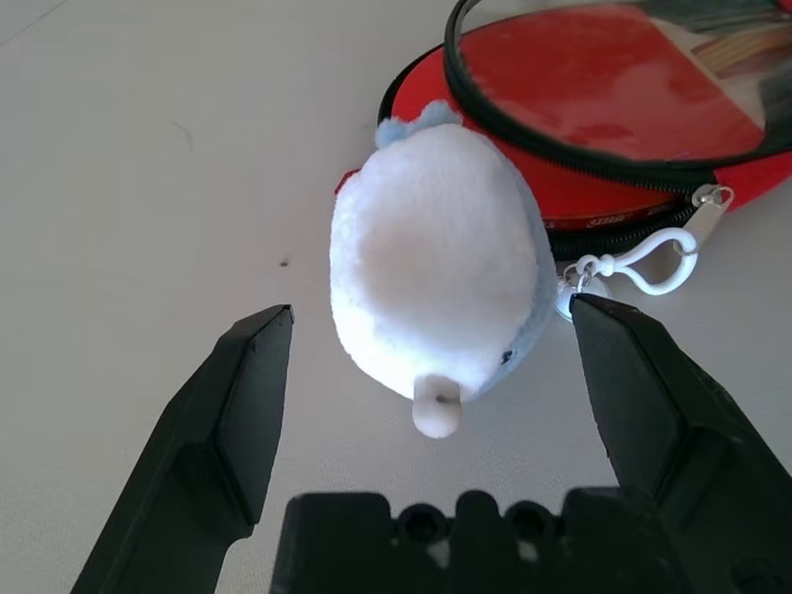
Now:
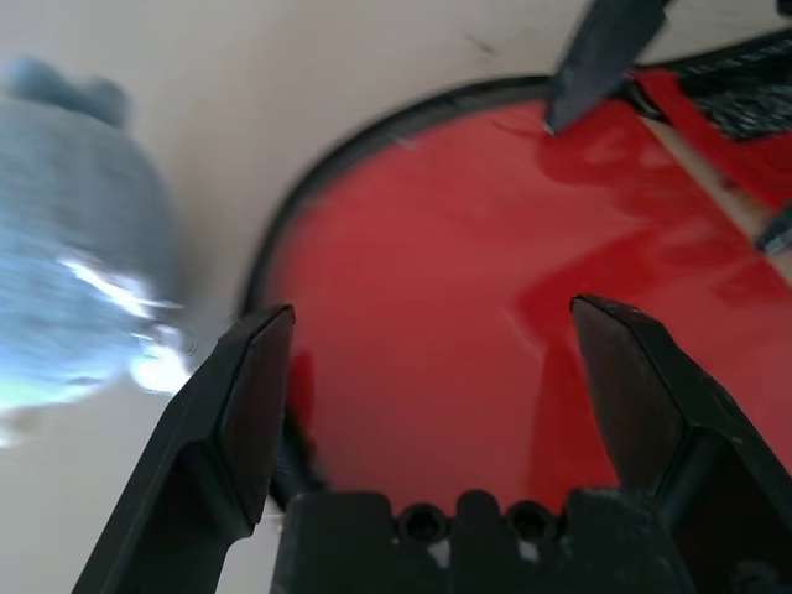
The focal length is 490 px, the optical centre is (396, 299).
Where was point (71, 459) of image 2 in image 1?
[261, 201]
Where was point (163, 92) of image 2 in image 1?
[320, 29]
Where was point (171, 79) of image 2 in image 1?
[325, 23]
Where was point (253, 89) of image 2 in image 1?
[380, 31]
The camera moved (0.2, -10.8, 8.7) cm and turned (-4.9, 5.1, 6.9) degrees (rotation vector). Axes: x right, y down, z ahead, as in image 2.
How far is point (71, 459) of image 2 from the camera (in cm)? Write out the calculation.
In image 1: (261, 201)
Lens distortion: small
Without the rotation = (261, 201) rotated by (4.9, -5.1, -6.9) degrees = (195, 174)
Shift in y = 174 - 459 = -285 px
Pixels from centre = 174 - 299 = -125 px
Depth = (focal length * move down - pixels from centre * move ahead) / shift = (490 * (-10.8) - (-125) * 8.7) / (-285) = (-5292 - (-1087.5)) / (-285) = -4204.5 / (-285) = 14.8 cm
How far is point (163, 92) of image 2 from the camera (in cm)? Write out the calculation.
In image 1: (320, 29)
Lens distortion: small
Without the rotation = (320, 29) rotated by (4.9, -5.1, -6.9) degrees = (232, -20)
Shift in y = -20 - 92 = -112 px
Pixels from centre = -20 - 299 = -319 px
Depth = (focal length * move down - pixels from centre * move ahead) / shift = (490 * (-10.8) - (-319) * 8.7) / (-112) = (-5292 - (-2775.3)) / (-112) = -2516.7 / (-112) = 22.5 cm
